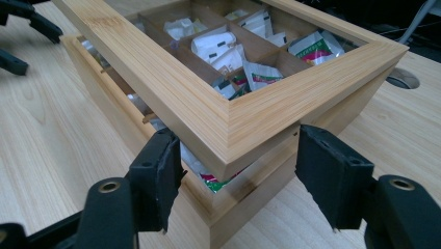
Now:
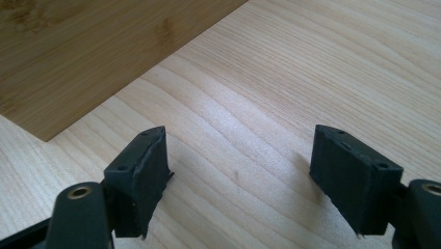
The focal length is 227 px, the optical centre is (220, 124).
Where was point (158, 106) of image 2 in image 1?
[282, 235]
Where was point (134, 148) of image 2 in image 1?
on the gripper
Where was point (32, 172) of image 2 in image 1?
out of view
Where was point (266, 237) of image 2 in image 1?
out of view
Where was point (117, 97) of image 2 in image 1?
[251, 222]
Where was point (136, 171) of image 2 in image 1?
on the gripper
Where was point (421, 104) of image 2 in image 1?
out of view
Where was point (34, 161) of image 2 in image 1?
out of view
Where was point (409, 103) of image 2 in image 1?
out of view
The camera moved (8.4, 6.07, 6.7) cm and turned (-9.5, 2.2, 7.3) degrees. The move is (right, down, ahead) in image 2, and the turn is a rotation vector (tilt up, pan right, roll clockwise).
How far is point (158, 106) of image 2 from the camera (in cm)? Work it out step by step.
Match in image 1: (282, 235)
Lens distortion: small
Without the rotation = (282, 235) rotated by (9.5, -2.2, -7.3) degrees = (280, 183)
Shift in x = 280 - 158 = 122 px
Pixels from centre = 280 - 220 = 60 px
Depth = (focal length * move right - pixels from centre * move ahead) / shift = (227 * 8.4 - 60 * 6.7) / 122 = (1906.8 - 402) / 122 = 1504.8 / 122 = 12.3 cm
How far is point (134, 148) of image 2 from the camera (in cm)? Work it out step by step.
Match in image 1: it moves with the camera, so can't triangulate
Depth ~ 7.1 cm
